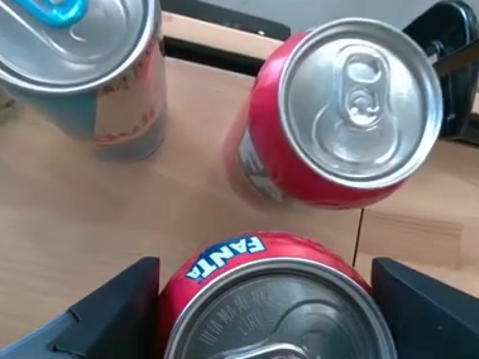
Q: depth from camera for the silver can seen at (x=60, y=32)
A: 4.3 inches
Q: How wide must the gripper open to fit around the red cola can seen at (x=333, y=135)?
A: 2.5 inches
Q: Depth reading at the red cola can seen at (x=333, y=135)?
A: 5.2 inches
